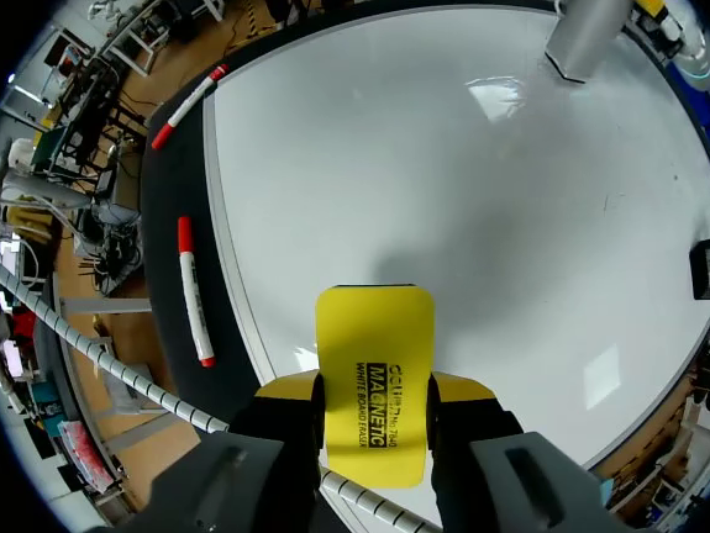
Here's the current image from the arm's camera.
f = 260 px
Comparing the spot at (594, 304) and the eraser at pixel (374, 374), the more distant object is the spot at (594, 304).
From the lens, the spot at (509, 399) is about 15.7 cm away.
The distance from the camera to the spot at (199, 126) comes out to 23.6 cm.
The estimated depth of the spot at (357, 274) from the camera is 18.6 cm.
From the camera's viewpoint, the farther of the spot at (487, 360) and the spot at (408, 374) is the spot at (487, 360).
